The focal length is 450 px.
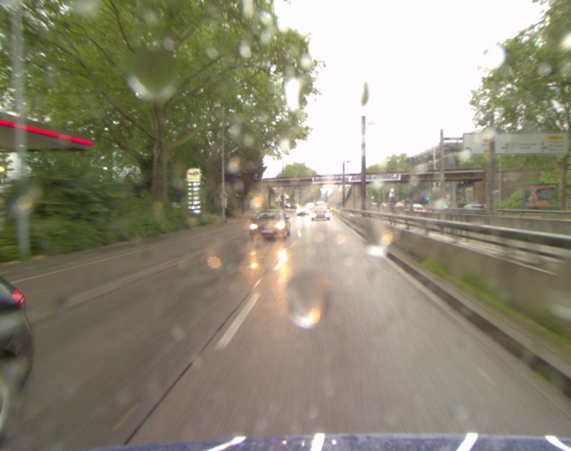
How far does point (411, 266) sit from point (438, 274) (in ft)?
6.06

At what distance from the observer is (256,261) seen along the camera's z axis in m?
13.8

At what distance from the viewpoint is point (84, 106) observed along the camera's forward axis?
121 feet

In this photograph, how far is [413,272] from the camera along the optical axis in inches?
370

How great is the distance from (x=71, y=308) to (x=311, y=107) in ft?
166

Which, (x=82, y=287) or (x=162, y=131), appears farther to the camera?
(x=162, y=131)

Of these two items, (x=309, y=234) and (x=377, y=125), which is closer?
(x=309, y=234)

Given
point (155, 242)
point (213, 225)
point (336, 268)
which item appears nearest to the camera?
point (336, 268)

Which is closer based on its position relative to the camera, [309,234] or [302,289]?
[302,289]

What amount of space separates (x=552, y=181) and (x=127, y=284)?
5833 cm

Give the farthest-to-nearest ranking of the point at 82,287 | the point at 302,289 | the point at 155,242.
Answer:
the point at 155,242 > the point at 82,287 > the point at 302,289

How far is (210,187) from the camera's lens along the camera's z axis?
54.8m

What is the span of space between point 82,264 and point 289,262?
5784 millimetres

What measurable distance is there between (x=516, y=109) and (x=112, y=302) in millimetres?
39748

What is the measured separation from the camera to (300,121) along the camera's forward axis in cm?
5006

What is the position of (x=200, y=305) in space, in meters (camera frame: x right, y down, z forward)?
(-1.41, 1.38, 7.98)

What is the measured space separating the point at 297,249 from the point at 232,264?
13.5ft

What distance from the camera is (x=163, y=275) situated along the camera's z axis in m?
12.0

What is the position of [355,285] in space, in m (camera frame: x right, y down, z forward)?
(1.46, 1.20, 9.08)

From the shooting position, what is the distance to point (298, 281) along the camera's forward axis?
1000 cm

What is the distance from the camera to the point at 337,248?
53.6 feet

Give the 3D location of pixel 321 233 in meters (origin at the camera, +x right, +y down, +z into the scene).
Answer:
(2.03, 0.45, 23.99)

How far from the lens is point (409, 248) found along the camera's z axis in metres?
12.3
